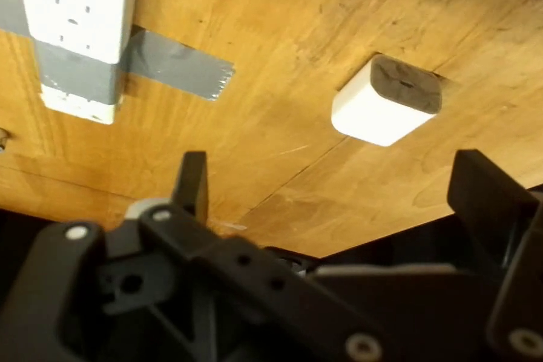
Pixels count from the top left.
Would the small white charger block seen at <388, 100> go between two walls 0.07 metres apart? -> yes
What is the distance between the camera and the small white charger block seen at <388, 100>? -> 0.222 metres
